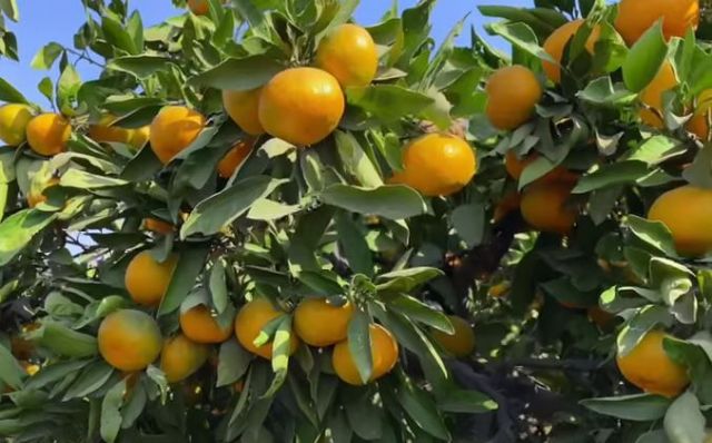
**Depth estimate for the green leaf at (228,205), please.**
4.0 feet

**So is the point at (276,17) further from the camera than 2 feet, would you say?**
yes

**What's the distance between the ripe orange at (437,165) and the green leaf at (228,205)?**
0.6 feet

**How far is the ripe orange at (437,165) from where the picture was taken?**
4.3 feet

